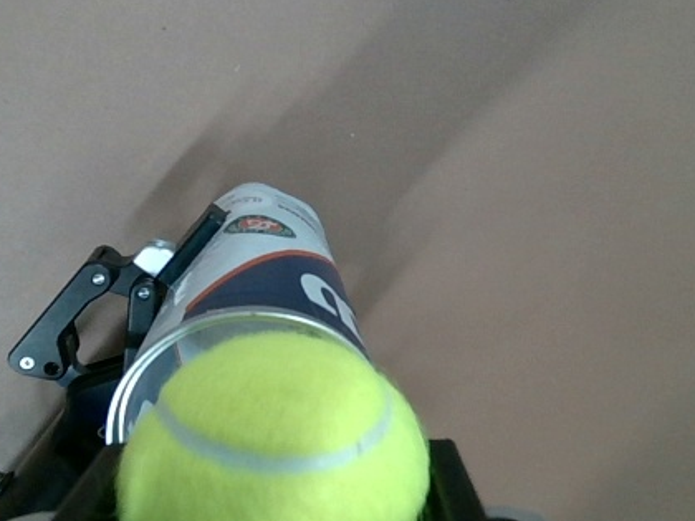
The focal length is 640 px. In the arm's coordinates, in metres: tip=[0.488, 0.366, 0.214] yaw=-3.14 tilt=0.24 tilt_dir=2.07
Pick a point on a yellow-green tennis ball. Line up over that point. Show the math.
Yellow-green tennis ball: at (273, 480)
Where the gripper would land: (257, 216)
Offset right in the image ≈ -0.003 m
Offset up in the image ≈ 0.029 m (as if seen from straight overhead; perspective puts the point's pixel below the landing spot)
Image right, in the arm's axes = (cos(yaw), sin(yaw)) = (cos(-3.14), sin(-3.14)) = (-1.000, -0.002)
Image up, in the arm's axes = (-sin(yaw), cos(yaw)) = (0.002, -1.000)
Move = offset right × image right + offset up × image up = -0.003 × (-1.000, -0.002) + 0.029 × (0.002, -1.000) = (0.003, -0.029) m
Target = tip + move = (0.488, 0.366) + (0.003, -0.029) = (0.491, 0.337) m
Distance to move = √(0.003² + (-0.029)²) = 0.029 m
Lined up to begin with (within 0.02 m)? 0.029 ≥ 0.02, so no
